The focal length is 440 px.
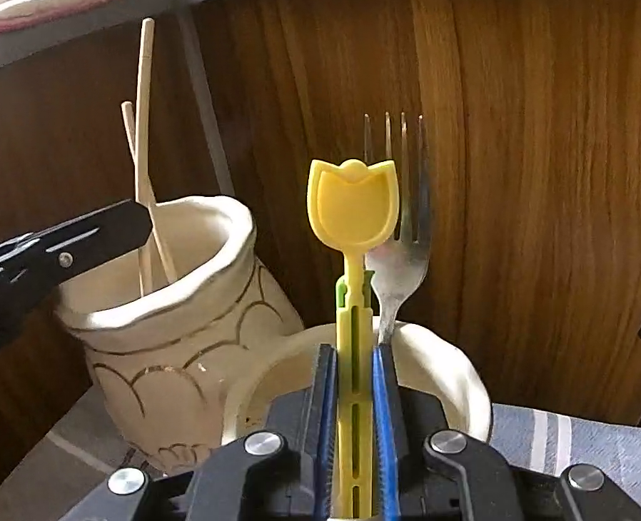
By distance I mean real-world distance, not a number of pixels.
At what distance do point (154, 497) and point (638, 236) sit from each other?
29.1 cm

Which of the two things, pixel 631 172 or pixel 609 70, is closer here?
pixel 609 70

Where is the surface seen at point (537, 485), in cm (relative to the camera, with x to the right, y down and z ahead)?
(4.0, 4.2, 6.7)

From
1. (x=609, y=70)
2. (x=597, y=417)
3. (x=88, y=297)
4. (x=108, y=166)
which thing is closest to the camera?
(x=88, y=297)

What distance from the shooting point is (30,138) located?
318 mm

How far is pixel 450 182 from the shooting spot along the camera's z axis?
31.1 cm

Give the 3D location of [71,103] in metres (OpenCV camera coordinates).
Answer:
(-0.231, -0.141, 0.339)

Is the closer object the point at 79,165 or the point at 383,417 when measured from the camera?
the point at 383,417

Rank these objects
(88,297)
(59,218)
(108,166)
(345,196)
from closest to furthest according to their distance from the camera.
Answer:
(345,196)
(88,297)
(59,218)
(108,166)

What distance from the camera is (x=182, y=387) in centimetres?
13.8

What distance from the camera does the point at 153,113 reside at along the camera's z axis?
41.1 centimetres

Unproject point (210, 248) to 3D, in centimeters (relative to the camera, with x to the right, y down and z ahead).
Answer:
(-4.6, -0.5, 18.0)

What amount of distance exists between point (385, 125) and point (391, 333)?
217mm

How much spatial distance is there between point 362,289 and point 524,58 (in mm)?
197

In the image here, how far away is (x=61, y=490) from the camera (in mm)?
233

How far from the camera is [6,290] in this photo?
99 mm

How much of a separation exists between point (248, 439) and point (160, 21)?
434 mm

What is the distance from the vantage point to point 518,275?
0.31 m

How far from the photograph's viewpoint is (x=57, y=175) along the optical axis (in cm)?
34.8

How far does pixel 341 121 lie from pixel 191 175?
0.657 feet

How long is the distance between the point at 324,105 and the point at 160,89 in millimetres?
185

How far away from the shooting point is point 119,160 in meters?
0.40

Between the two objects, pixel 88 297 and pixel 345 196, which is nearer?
pixel 345 196
